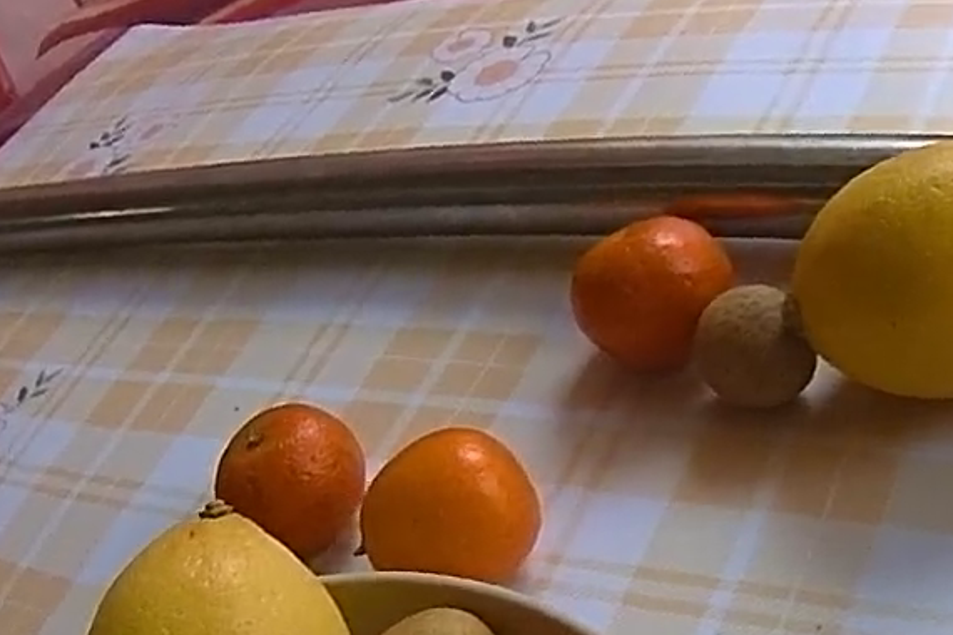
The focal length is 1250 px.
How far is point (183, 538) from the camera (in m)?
0.23
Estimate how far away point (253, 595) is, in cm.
21.8
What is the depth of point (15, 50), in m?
0.70
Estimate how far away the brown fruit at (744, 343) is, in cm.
28.5
